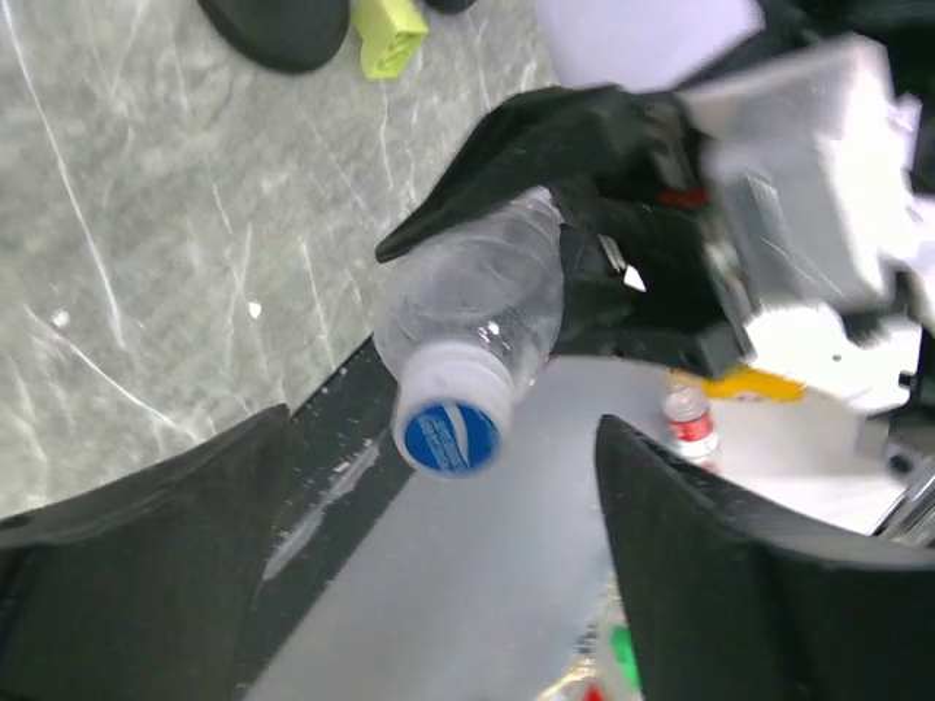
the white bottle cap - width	2.9 cm
